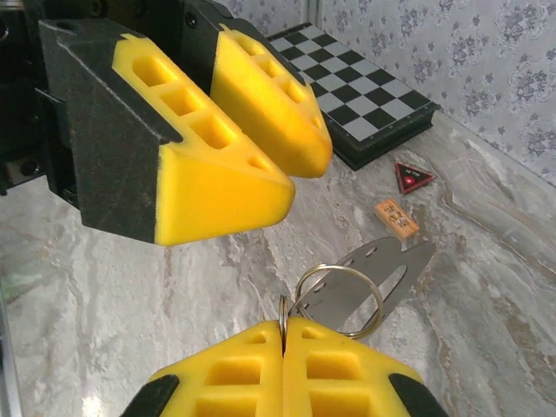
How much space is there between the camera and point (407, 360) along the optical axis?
36.8 centimetres

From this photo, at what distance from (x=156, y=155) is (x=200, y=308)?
0.360 meters

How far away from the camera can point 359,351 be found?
0.072 m

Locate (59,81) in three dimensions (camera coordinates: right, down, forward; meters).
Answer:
(-0.059, -0.035, 0.091)

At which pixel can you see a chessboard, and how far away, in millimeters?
(365,96), 572 millimeters

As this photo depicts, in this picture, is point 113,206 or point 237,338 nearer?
point 237,338

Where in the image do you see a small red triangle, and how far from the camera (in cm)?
[413, 176], 51.0 cm

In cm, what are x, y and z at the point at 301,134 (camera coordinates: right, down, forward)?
(0.8, -2.7, 12.3)

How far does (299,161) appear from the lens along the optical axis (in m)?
0.127

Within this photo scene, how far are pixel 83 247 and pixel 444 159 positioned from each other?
21.82 inches

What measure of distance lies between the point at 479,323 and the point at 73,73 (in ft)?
1.466

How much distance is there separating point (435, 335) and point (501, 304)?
0.094m

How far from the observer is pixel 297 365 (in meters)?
0.067

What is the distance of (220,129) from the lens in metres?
0.095

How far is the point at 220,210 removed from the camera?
9.4 cm

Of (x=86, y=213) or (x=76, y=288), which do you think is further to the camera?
(x=76, y=288)

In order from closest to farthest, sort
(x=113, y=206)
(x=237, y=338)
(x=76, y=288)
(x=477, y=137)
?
(x=237, y=338)
(x=113, y=206)
(x=76, y=288)
(x=477, y=137)

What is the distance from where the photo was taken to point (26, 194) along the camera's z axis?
0.524 metres

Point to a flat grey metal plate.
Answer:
(387, 276)

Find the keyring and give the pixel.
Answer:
(339, 300)

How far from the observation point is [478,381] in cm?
35.3
